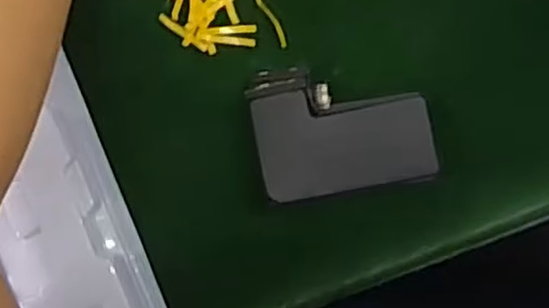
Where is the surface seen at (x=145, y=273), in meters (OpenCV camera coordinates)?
(-0.062, 0.058, 0.326)

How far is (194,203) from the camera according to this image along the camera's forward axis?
1.118 ft

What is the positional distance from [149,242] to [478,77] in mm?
180

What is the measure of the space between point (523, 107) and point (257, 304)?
15.8 cm

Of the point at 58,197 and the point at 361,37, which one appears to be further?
the point at 361,37

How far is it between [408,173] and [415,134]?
0.058 ft

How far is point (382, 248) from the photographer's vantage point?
0.329m

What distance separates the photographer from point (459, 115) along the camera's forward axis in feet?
1.089

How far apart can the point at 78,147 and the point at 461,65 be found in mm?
187

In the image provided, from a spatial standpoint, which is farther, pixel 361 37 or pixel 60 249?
pixel 361 37

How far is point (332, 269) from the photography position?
332mm

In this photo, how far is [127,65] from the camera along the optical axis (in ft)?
1.131

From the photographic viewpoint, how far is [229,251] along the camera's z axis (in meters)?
0.338

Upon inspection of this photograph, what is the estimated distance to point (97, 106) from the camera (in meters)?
0.348

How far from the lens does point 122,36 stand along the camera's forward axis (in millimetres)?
345

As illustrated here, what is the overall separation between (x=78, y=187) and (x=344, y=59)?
141mm

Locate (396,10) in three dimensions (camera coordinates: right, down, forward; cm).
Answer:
(5.9, -6.9, 33.5)

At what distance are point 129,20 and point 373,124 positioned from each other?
134mm

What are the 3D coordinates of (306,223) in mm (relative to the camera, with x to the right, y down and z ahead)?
(16, 34, 334)

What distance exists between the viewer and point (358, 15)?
1.105 ft

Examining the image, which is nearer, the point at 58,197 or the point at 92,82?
the point at 58,197
